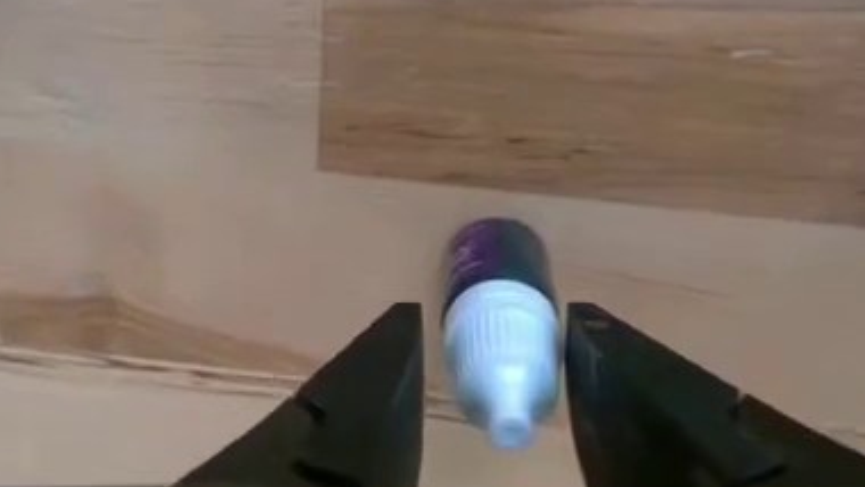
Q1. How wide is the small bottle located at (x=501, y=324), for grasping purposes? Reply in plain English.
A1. I'd say 0.6 inches.

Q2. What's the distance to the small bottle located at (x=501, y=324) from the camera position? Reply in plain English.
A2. Approximately 4.0 inches.

